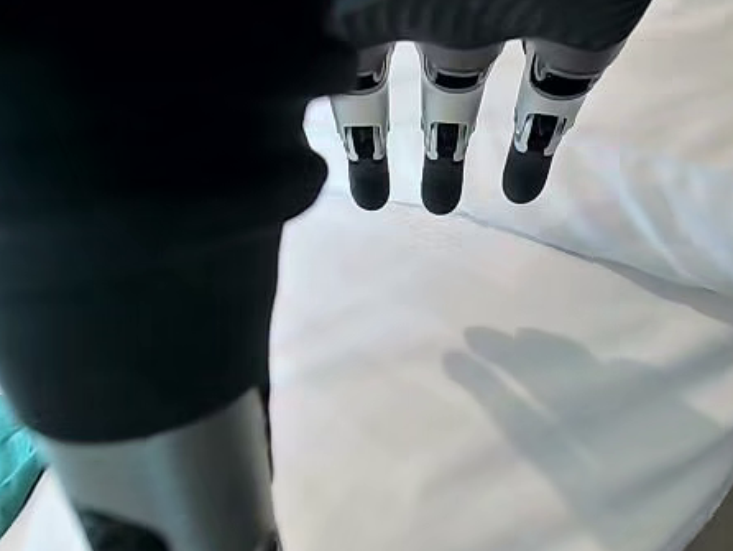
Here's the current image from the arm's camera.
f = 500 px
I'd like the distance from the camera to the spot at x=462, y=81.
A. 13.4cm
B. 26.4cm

A.

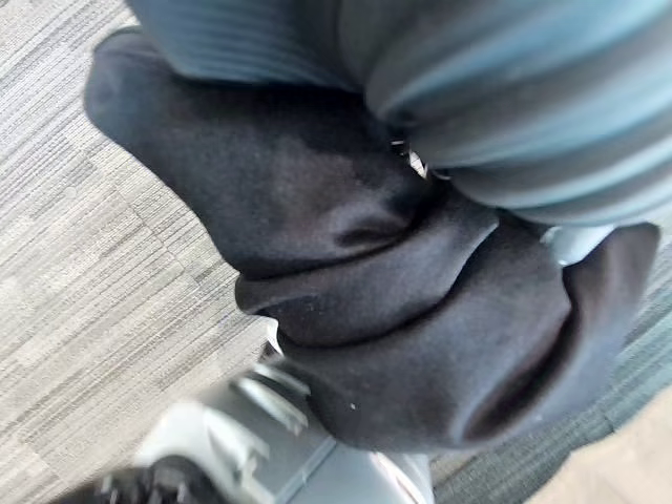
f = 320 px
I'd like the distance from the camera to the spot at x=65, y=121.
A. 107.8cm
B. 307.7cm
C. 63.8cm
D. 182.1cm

C.

